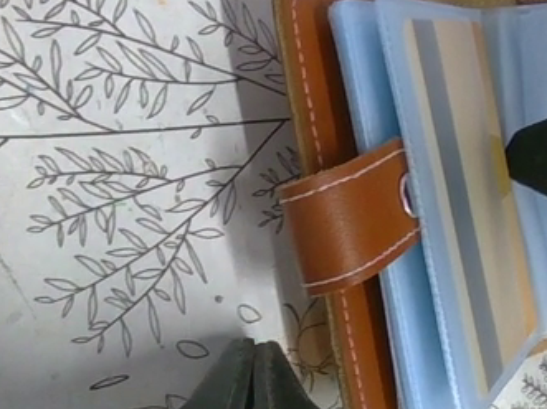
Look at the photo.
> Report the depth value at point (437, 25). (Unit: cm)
16.3 centimetres.
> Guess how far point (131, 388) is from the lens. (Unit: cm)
13.5 centimetres.
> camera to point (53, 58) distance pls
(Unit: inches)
5.2 inches.
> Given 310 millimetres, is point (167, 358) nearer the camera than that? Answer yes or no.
Yes.
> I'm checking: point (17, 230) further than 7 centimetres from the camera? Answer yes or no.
Yes.
